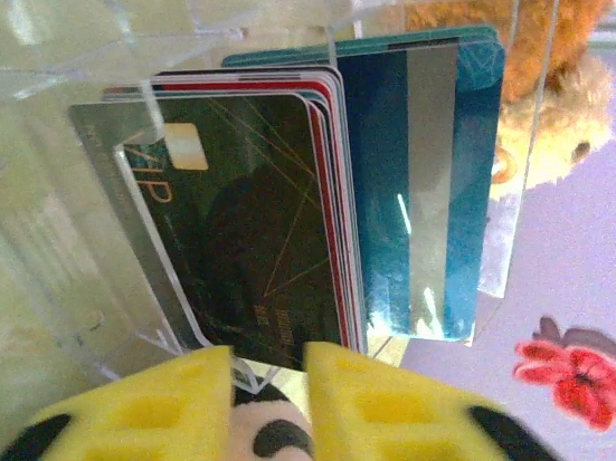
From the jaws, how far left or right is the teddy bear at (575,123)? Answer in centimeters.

I'd say 14.5 cm right.

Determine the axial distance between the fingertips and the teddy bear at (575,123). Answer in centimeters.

Roughly 12.8 cm.

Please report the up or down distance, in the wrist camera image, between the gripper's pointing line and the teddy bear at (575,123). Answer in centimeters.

Approximately 1.8 cm up.

